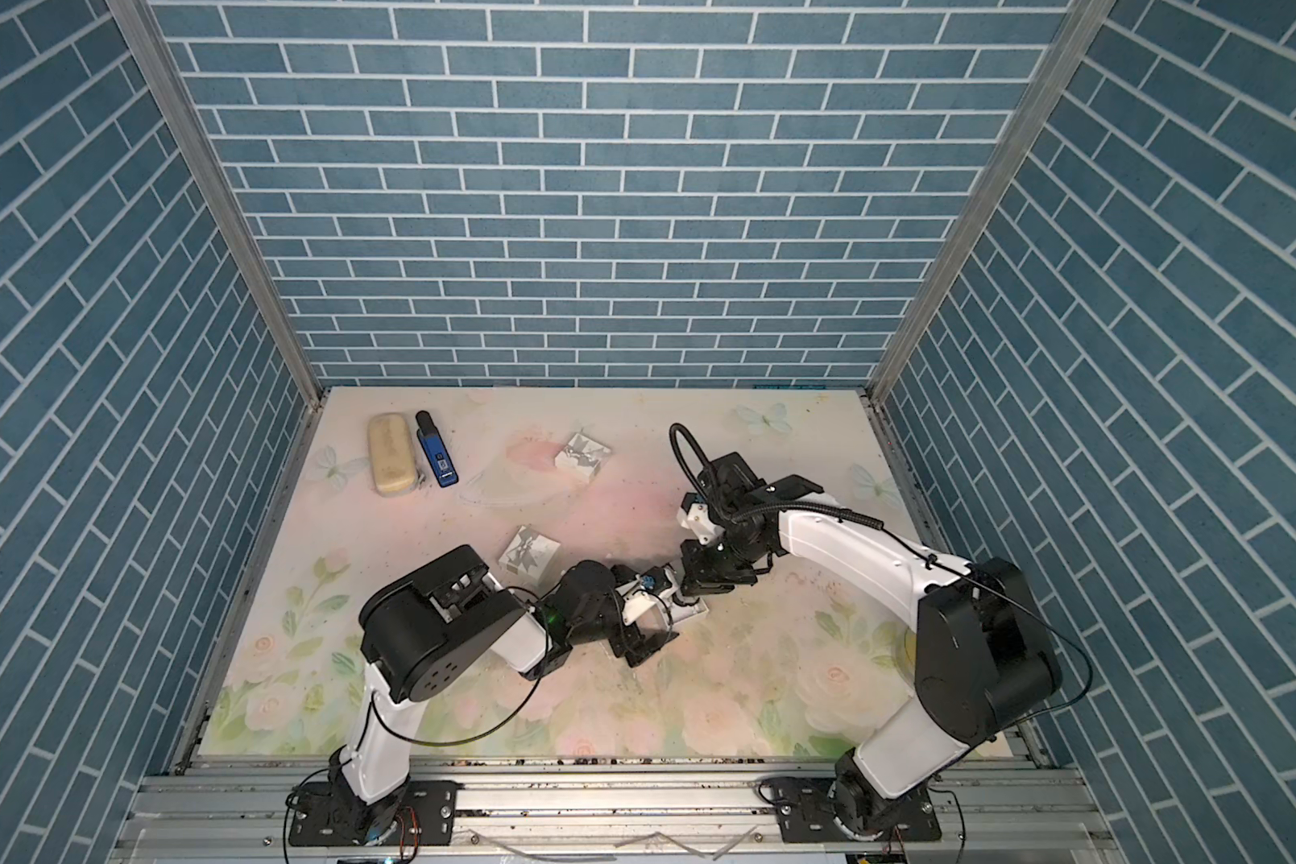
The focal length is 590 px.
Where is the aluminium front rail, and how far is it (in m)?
(531, 843), 0.740 m
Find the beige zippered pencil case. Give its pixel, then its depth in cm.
(393, 471), 105.1 cm
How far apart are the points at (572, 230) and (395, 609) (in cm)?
70.1
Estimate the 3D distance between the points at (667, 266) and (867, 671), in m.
0.73
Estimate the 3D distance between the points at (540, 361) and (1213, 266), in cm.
94.8
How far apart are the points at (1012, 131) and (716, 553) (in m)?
0.75
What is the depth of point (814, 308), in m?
1.12
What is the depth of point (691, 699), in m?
0.85
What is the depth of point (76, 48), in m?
0.68
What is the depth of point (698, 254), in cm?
103.2
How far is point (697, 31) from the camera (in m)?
0.77
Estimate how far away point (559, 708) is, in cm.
83.9
